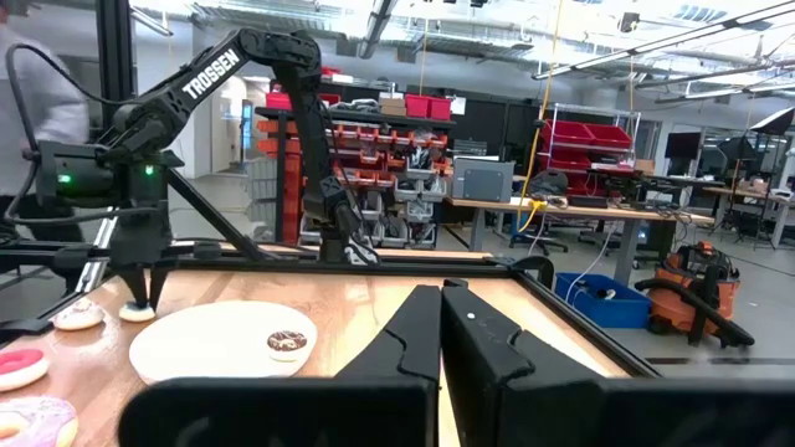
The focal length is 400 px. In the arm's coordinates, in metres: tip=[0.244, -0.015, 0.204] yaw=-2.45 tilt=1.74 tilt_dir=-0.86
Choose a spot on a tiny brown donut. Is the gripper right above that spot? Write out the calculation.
Tiny brown donut: at (286, 340)
Spot straight below the gripper: below the picture
Offset right in the picture ≈ -0.130 m
Offset up in the picture ≈ 0.331 m
Picture right, in the arm's axes = (cos(yaw), sin(yaw)) = (cos(-2.45), sin(-2.45)) = (-0.770, -0.638)
Picture up, in the arm's axes = (-sin(yaw), cos(yaw)) = (0.638, -0.770)
Move = offset right * picture right + offset up * picture up = -0.130 * (-0.770, -0.638) + 0.331 * (0.638, -0.770) = (0.311, -0.172) m
Goal = tip + move = (0.244, -0.015) + (0.311, -0.172) = (0.555, -0.187) m
Length of the move = sqrt(0.311^2 + (-0.172)^2) = 0.355 m
Lined up (within 0.02 m)? 0.355 >= 0.02, so no
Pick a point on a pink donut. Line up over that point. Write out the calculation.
Pink donut: at (37, 417)
Spot straight below the gripper: below the picture
Offset right in the picture ≈ -0.275 m
Offset up in the picture ≈ 0.168 m
Picture right, in the arm's axes = (cos(yaw), sin(yaw)) = (cos(-2.45), sin(-2.45)) = (-0.770, -0.638)
Picture up, in the arm's axes = (-sin(yaw), cos(yaw)) = (0.638, -0.770)
Move = offset right * picture right + offset up * picture up = -0.275 * (-0.770, -0.638) + 0.168 * (0.638, -0.770) = (0.319, 0.046) m
Goal = tip + move = (0.244, -0.015) + (0.319, 0.046) = (0.563, 0.031) m
Length of the move = sqrt(0.319^2 + 0.046^2) = 0.322 m
Lined up already (within 0.02 m)? 0.322 >= 0.02, so no
